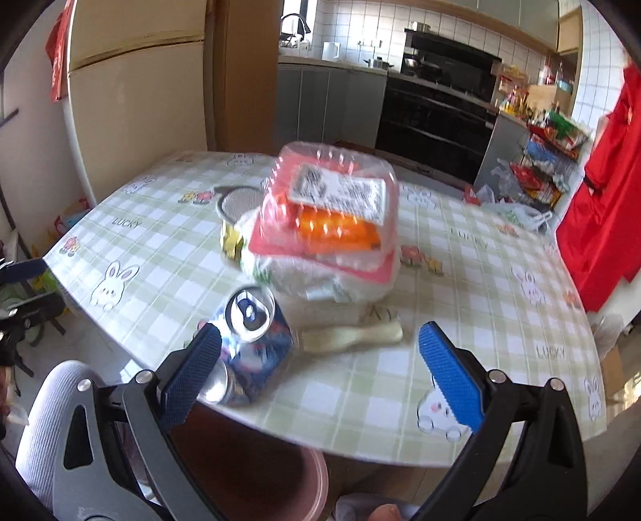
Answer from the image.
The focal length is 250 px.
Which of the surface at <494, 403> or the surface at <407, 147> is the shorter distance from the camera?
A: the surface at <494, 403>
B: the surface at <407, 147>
A
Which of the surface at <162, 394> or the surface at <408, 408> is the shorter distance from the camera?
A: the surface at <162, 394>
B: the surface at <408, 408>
A
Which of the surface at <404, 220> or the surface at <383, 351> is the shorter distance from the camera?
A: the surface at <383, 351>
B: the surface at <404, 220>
A
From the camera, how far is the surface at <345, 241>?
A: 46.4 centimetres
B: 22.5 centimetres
B
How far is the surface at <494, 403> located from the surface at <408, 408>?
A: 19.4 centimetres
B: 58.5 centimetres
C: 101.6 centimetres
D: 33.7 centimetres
A
